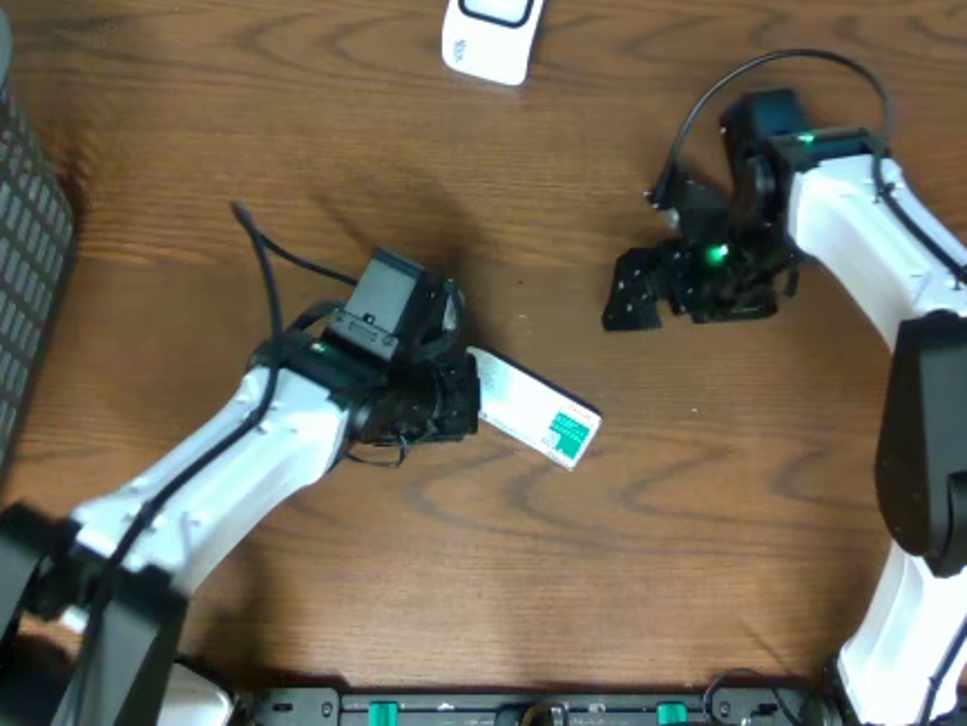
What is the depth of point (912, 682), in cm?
62.8
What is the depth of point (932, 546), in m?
0.507
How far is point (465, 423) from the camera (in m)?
0.769
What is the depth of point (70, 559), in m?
0.466
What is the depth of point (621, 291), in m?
0.860
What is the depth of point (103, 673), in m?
0.428
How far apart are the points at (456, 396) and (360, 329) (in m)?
0.126
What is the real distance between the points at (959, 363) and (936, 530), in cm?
8.4
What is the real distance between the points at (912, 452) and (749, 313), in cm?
33.9
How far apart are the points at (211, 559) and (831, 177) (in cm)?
43.0
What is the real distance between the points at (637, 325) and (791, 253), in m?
0.136
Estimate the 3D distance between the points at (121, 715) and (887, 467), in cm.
39.7
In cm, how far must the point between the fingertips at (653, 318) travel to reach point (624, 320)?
6.6
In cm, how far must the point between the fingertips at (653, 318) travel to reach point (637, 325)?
9.5
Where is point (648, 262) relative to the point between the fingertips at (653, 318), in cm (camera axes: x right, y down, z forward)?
-1.8, -4.5, -8.3
